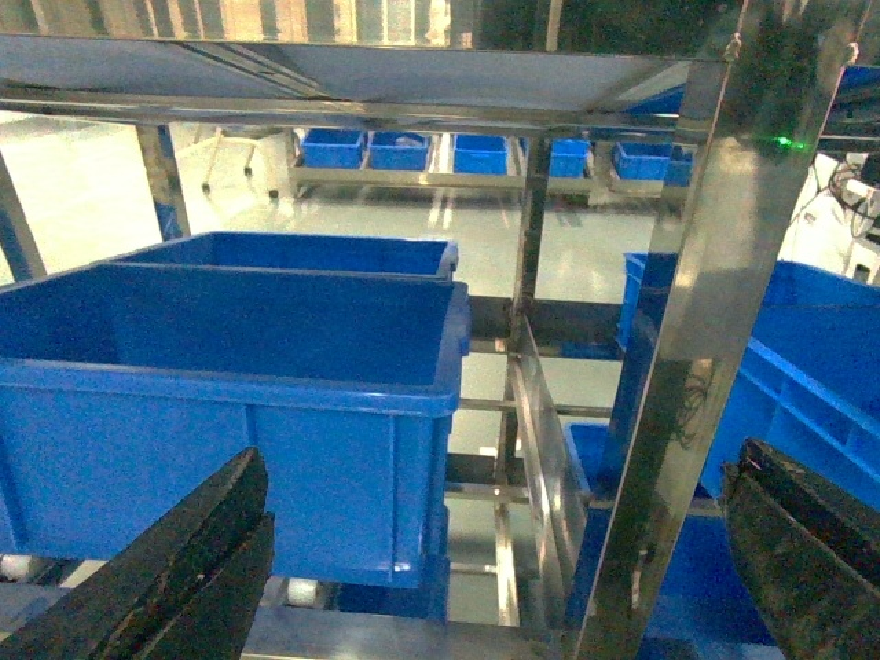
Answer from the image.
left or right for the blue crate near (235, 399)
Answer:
left
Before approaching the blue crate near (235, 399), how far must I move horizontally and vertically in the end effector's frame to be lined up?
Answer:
14.7 cm to the left, 14.3 cm down
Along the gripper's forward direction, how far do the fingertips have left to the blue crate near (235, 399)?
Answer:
approximately 21.6 cm
